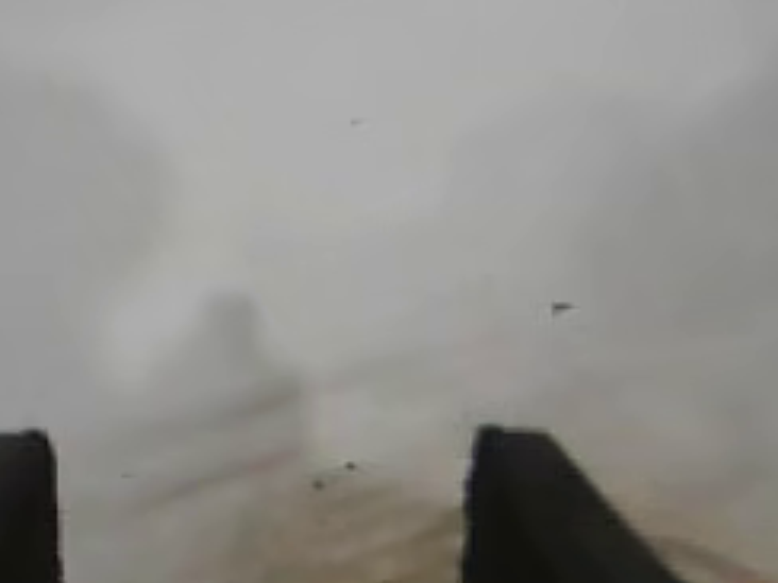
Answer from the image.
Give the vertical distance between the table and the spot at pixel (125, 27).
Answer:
Around 0.0 cm.
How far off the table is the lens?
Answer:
Around 24.8 cm.
